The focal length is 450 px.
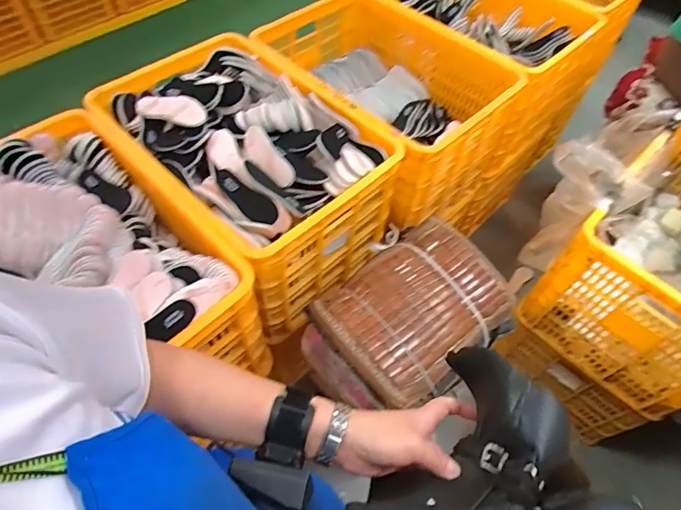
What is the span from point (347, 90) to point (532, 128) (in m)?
0.61

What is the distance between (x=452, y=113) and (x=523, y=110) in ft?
0.64

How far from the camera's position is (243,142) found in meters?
0.94

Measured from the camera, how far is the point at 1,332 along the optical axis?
0.666 ft

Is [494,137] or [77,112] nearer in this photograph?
[77,112]

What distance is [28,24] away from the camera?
2047 millimetres

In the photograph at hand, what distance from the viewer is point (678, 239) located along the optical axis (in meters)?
1.31

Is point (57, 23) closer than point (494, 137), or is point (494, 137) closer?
point (494, 137)

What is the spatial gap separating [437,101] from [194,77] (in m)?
0.70

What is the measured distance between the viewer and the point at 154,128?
97.4 cm

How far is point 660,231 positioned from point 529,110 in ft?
1.58

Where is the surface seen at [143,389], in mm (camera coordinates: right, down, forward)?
(-146, 99, 330)

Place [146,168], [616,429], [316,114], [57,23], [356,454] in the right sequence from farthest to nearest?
[57,23]
[616,429]
[316,114]
[146,168]
[356,454]

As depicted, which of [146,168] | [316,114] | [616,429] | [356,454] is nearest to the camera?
[356,454]

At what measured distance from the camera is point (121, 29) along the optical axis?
223.7 cm

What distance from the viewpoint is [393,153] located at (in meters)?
0.93

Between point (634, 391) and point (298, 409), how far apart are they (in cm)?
103.8

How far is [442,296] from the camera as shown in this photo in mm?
880

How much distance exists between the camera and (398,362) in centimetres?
80.7

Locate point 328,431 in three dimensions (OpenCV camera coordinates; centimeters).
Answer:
(-1.0, 15.2, 38.4)

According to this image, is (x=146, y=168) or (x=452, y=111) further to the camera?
(x=452, y=111)

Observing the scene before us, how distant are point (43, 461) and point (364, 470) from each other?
0.27m

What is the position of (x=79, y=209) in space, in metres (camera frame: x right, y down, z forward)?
(-0.443, -0.077, 0.760)
